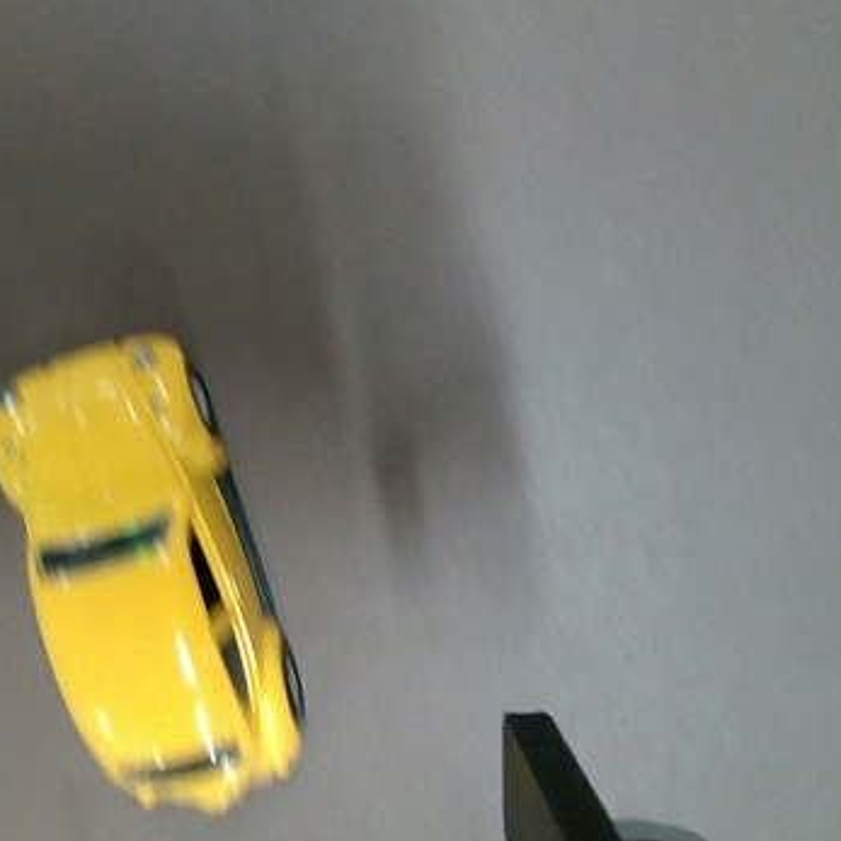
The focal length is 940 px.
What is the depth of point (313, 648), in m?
0.217
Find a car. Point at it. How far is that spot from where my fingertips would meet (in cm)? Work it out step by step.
Where the fingertips would meet: at (232, 728), depth ~ 16.4 cm
Car: at (156, 614), depth ~ 17.6 cm
Ahead = object depth - fingertip depth = 17.6 - 16.4 = 1.2 cm
Right of the fingertips ~ -1.5 cm
Down from the fingertips ~ -1.7 cm
Straight-line distance = sqrt(ahead**2 + right**2 + down**2) = sqrt(1.2**2 + (-1.5)**2 + (-1.7)**2) = 2.6 cm
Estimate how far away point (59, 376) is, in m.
0.187
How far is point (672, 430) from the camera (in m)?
0.201
